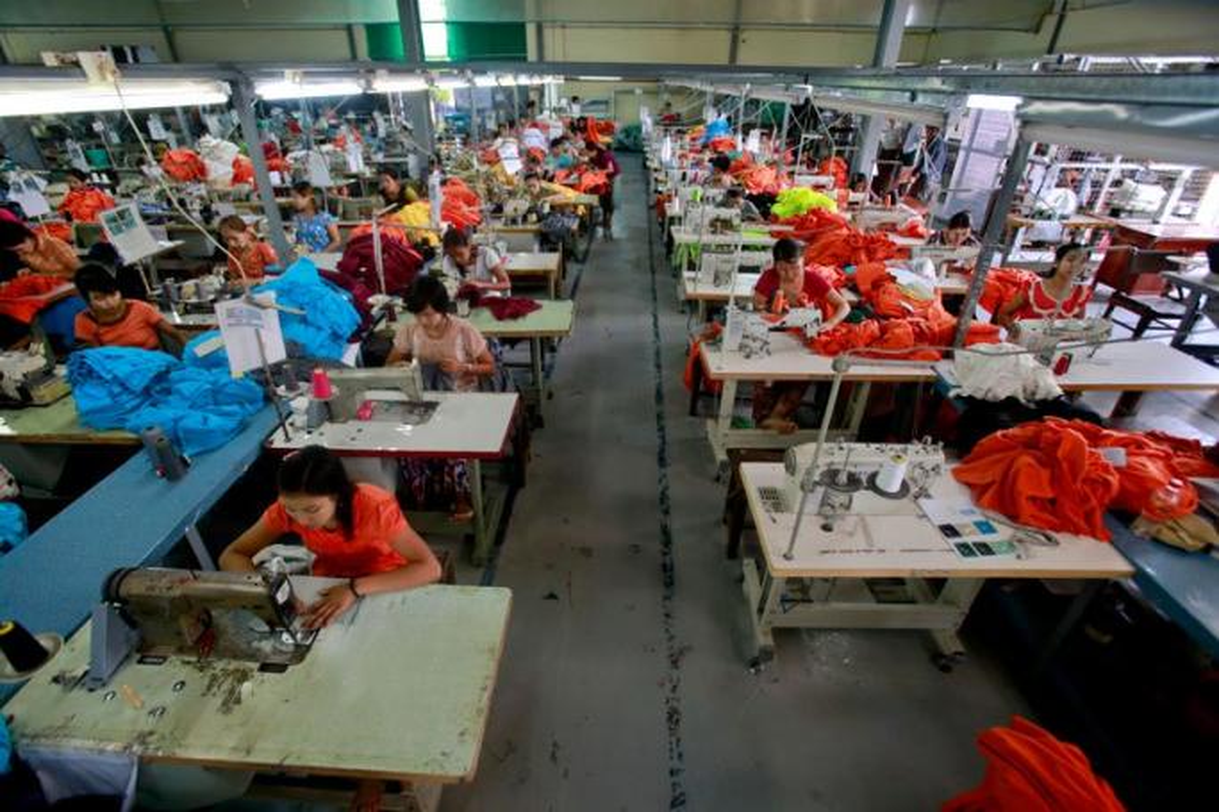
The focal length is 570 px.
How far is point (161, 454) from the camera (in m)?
2.51
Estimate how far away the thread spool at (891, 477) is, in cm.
235.4
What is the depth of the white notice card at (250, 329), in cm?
234.0
